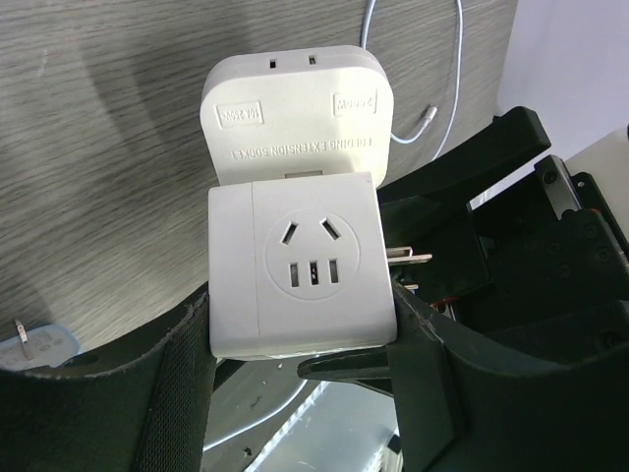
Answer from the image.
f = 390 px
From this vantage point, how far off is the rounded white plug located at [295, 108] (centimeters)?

Maybe 12.7 cm.

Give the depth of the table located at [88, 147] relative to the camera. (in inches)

Maybe 5.5 in.

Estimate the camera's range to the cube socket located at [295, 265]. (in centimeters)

It's 12.4 cm away.

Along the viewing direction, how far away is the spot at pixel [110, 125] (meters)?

Around 0.142 m.

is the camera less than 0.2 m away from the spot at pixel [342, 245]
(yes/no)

Yes.

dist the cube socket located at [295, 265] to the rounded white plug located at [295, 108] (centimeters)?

About 5.2 cm apart.

